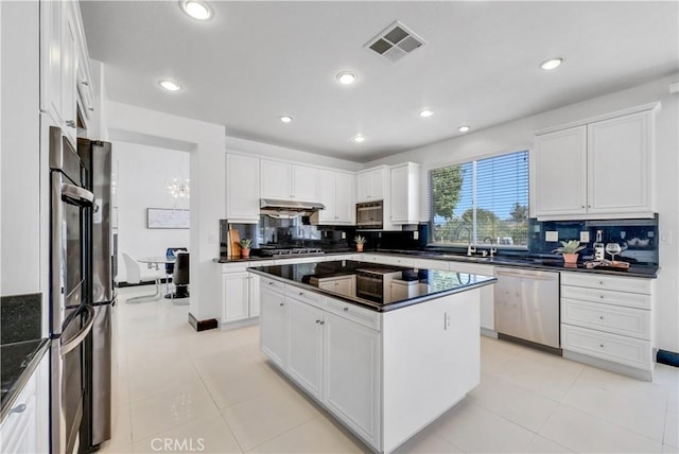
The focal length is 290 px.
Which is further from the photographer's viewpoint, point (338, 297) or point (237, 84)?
point (237, 84)

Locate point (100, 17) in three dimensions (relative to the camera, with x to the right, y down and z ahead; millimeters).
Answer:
(-1576, -1380, 1923)

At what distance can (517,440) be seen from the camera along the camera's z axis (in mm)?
1746

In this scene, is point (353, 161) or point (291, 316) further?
point (353, 161)

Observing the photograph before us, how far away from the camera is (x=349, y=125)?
13.0 ft

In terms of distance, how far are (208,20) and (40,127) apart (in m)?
1.35

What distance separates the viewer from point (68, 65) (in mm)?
1523

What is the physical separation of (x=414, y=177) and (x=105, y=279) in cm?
430

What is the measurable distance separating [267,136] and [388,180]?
2.15 metres

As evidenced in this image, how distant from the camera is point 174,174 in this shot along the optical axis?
22.8 feet

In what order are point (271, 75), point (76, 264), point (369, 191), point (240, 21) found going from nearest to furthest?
point (76, 264), point (240, 21), point (271, 75), point (369, 191)

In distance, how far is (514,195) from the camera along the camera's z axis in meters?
3.90

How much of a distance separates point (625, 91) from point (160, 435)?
494 centimetres

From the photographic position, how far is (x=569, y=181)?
309 centimetres

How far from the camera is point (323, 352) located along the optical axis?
1947mm

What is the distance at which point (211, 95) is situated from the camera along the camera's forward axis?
9.99 ft

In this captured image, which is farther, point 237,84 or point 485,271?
point 485,271

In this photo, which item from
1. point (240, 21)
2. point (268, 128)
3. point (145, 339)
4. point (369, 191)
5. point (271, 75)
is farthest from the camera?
point (369, 191)

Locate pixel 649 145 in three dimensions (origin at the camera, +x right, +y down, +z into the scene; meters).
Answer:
(2.77, -0.72, 2.60)

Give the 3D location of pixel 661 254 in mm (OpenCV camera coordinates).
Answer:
(3050, 256, 2766)

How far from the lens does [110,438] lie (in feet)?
5.82

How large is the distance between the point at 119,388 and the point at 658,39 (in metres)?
4.93

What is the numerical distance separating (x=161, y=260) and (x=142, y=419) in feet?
12.5
